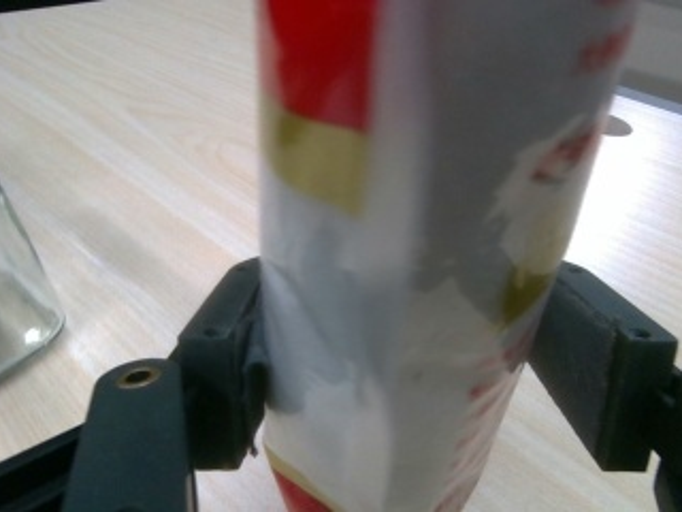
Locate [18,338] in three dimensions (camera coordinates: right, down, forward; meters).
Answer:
(-0.126, 0.032, 0.184)

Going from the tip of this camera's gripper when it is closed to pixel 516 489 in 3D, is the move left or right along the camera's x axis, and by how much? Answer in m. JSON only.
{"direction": "right", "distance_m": 0.045}

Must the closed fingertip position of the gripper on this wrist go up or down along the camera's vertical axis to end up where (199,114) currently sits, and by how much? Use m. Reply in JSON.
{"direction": "up", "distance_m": 0.110}

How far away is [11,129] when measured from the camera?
0.312 meters

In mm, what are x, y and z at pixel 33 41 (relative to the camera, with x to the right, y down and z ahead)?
(-280, -195, 431)

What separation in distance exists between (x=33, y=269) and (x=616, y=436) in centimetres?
18.7

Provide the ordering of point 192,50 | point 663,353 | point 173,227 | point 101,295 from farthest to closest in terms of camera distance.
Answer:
point 192,50
point 173,227
point 101,295
point 663,353

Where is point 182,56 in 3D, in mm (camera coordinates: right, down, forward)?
(-143, -181, 424)

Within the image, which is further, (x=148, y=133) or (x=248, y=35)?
(x=248, y=35)

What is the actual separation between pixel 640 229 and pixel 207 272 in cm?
24.4

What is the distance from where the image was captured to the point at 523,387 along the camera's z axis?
0.180 meters

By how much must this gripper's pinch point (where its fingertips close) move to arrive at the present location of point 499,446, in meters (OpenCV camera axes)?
(0.043, 0.061, 0.049)

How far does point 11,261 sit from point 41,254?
0.237 ft

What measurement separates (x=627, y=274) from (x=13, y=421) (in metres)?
0.275

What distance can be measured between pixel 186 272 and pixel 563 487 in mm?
177

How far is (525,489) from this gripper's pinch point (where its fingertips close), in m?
0.093

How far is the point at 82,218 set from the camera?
0.247m

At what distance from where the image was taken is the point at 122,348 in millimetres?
186

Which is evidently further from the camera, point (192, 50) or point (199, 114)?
point (192, 50)

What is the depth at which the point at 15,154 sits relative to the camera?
29.0cm

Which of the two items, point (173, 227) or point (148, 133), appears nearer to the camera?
point (173, 227)

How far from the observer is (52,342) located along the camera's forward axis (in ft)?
0.613

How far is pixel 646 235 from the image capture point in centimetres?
26.1

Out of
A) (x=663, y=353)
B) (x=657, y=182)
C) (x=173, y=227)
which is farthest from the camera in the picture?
(x=657, y=182)

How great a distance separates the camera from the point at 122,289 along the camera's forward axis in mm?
210

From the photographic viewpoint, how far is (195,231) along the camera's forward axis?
0.243 meters

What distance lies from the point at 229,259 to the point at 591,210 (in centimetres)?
21.5
